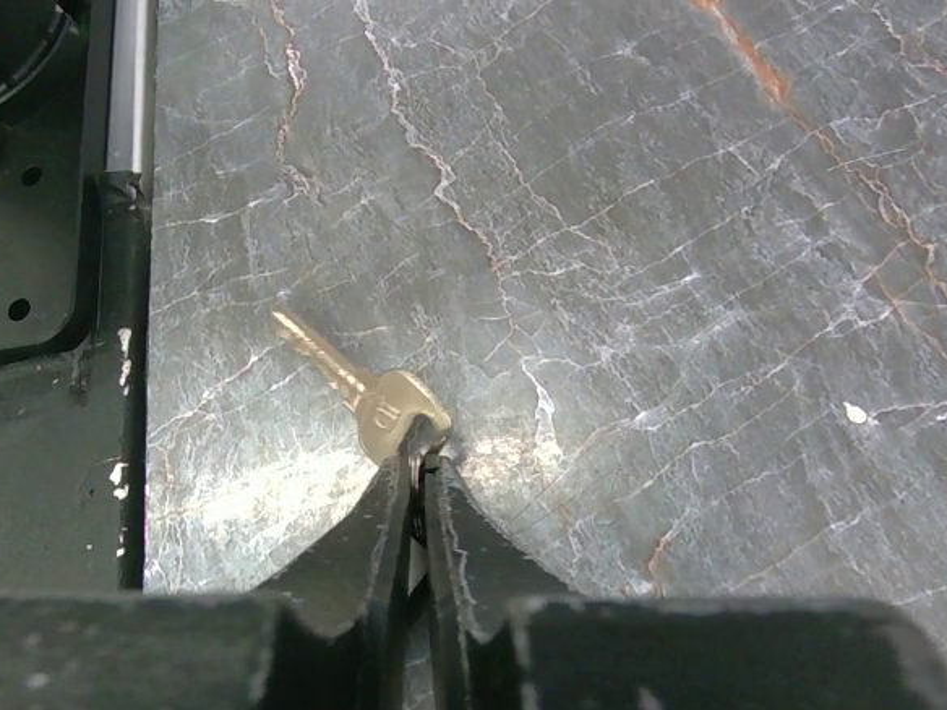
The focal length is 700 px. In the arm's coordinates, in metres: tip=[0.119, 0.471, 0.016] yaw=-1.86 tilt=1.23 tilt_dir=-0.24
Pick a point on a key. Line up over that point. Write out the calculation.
Key: pixel (386, 397)
Where the gripper would land: (421, 477)
Offset right in the image ≈ -0.008 m
Offset up in the image ≈ 0.020 m
Image right, in the arm's axes = (cos(yaw), sin(yaw)) = (cos(-1.86), sin(-1.86)) = (-0.285, -0.958)
Image up, in the arm's axes = (-sin(yaw), cos(yaw)) = (0.958, -0.285)
Move = offset right × image right + offset up × image up = -0.008 × (-0.285, -0.958) + 0.020 × (0.958, -0.285) = (0.021, 0.002) m
Target = tip + move = (0.119, 0.471) + (0.021, 0.002) = (0.140, 0.473) m
Length of the move = √(0.021² + 0.002²) = 0.021 m
Already lined up (within 0.02 m)? 0.021 ≥ 0.02, so no
